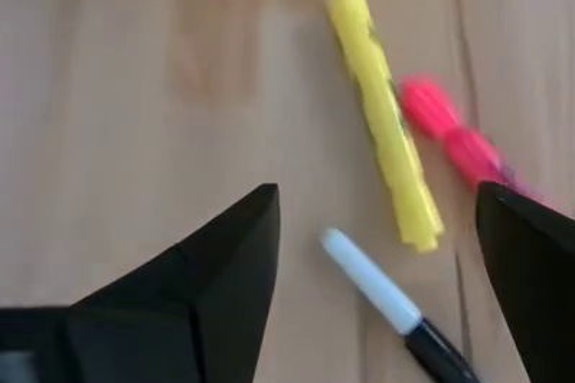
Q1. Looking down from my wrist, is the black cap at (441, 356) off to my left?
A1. no

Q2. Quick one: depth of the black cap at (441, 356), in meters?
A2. 0.183

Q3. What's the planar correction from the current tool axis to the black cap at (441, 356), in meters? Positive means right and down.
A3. (0.028, 0.093)

